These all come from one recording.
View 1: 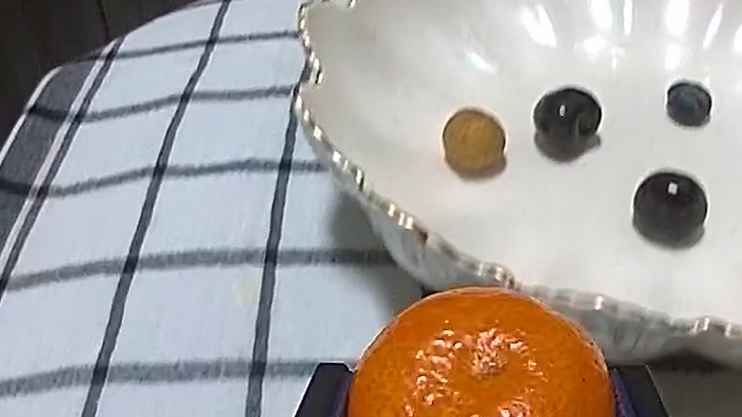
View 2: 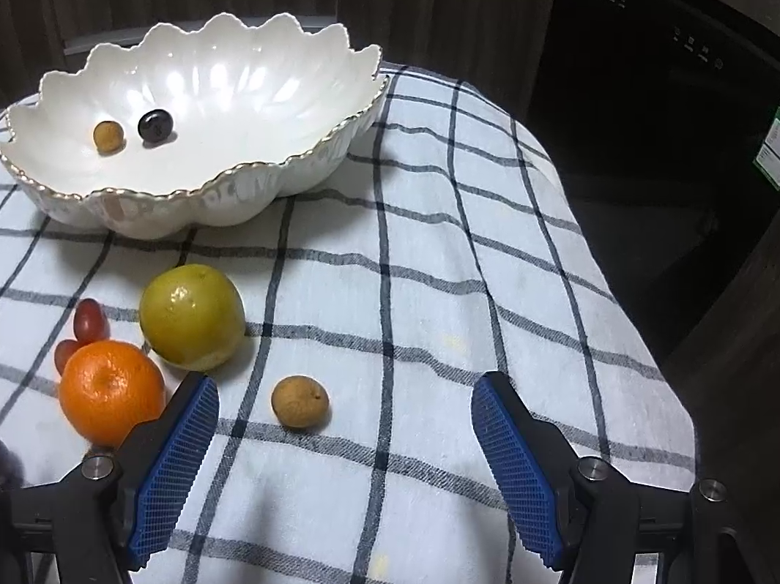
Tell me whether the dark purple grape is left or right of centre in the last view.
Left.
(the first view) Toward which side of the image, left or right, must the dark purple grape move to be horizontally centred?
Left.
